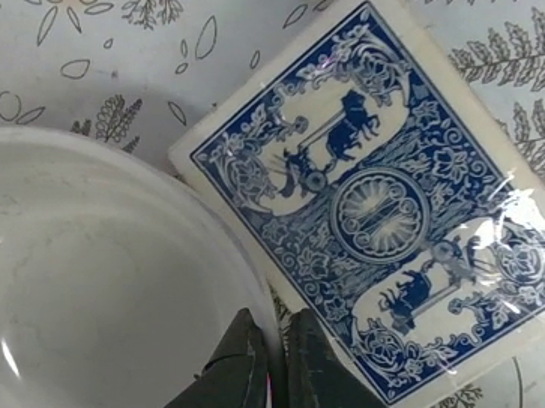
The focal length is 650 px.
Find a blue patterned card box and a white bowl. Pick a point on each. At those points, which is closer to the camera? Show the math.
Blue patterned card box: pixel (355, 165), depth ≈ 15.2 cm
White bowl: pixel (32, 282), depth ≈ 17.3 cm
Depths: 15.2 < 17.3
Closer to the camera: blue patterned card box
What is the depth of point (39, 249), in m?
0.170
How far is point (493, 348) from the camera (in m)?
0.153
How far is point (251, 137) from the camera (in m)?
0.159
